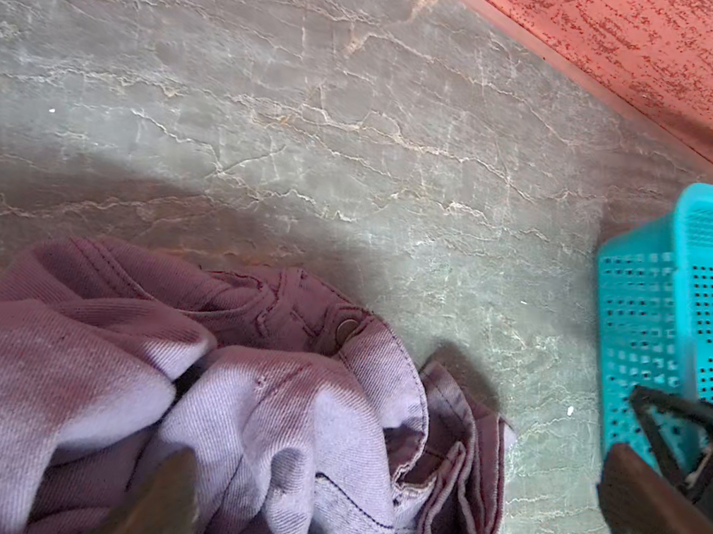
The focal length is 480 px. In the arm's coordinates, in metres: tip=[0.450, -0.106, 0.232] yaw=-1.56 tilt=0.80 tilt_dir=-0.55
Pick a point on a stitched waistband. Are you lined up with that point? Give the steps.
Stitched waistband: pixel (239, 295)
Where the gripper would land if lowered straight down: (250, 381)
Offset right in the picture ≈ 0.005 m, ignoring height (the point only appears left of the landing spot because of the viewpoint)
Offset up in the picture ≈ 0.035 m
Picture right, in the arm's axes = (cos(yaw), sin(yaw)) = (cos(-1.56), sin(-1.56)) = (0.011, -1.000)
Picture up, in the arm's axes = (-sin(yaw), cos(yaw)) = (1.000, 0.011)
Move = offset right · picture right + offset up · picture up = 0.005 · (0.011, -1.000) + 0.035 · (1.000, 0.011) = (0.035, -0.005) m
Target = tip + move = (0.450, -0.106) + (0.035, -0.005) = (0.485, -0.111) m
Length of the move = √(0.035² + (-0.005)²) = 0.035 m
Lined up (within 0.02 m)? 0.035 ≥ 0.02, so no
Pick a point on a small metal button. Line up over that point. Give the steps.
Small metal button: pixel (349, 326)
Where the gripper would land if lowered straight down: (250, 381)
Offset right in the picture ≈ 0.067 m
Offset up in the picture ≈ 0.017 m
Picture right, in the arm's axes = (cos(yaw), sin(yaw)) = (cos(-1.56), sin(-1.56)) = (0.011, -1.000)
Picture up, in the arm's axes = (-sin(yaw), cos(yaw)) = (1.000, 0.011)
Move = offset right · picture right + offset up · picture up = 0.067 · (0.011, -1.000) + 0.017 · (1.000, 0.011) = (0.018, -0.067) m
Target = tip + move = (0.450, -0.106) + (0.018, -0.067) = (0.468, -0.173) m
Length of the move = √(0.018² + (-0.067)²) = 0.069 m
Lined up already (within 0.02 m)? 0.069 ≥ 0.02, so no
